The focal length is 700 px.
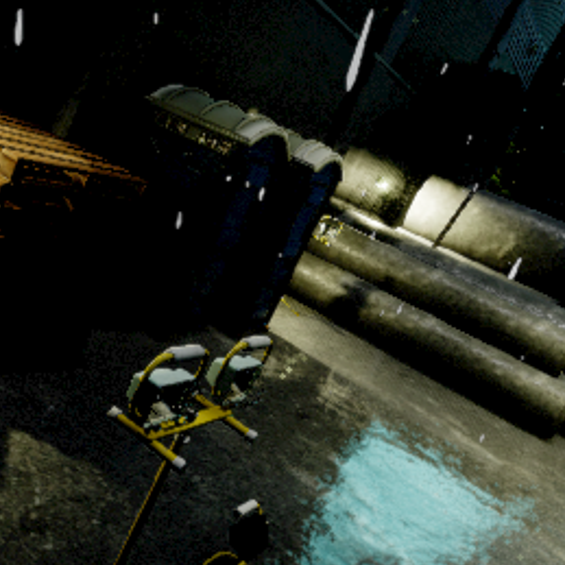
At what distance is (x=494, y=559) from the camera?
7417 mm

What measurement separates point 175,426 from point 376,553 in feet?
12.6

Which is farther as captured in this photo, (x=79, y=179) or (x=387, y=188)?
(x=387, y=188)

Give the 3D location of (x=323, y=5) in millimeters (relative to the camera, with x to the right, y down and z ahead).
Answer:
(578, -4596, 11907)

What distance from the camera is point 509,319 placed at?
13895mm

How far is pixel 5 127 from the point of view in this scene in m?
5.92

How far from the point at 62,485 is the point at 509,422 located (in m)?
10.1

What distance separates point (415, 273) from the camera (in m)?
14.5

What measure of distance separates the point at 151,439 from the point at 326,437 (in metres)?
5.40

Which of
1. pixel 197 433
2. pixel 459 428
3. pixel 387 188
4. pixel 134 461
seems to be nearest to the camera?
pixel 134 461

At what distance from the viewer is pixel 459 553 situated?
715 centimetres

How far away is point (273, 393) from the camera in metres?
8.83

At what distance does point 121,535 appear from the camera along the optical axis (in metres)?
4.66

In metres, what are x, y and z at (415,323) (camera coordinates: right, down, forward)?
(2.30, 0.77, 13.90)

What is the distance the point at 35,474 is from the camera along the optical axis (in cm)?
477

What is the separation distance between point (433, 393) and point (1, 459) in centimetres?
911

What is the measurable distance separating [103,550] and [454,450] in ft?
22.0

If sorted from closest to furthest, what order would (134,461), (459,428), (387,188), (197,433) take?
1. (134,461)
2. (197,433)
3. (459,428)
4. (387,188)

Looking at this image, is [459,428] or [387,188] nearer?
[459,428]

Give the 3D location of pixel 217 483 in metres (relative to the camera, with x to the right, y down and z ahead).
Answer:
(-0.60, 1.72, 6.01)

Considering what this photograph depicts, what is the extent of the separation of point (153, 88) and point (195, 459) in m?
5.44

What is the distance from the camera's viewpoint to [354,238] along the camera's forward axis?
15.0m
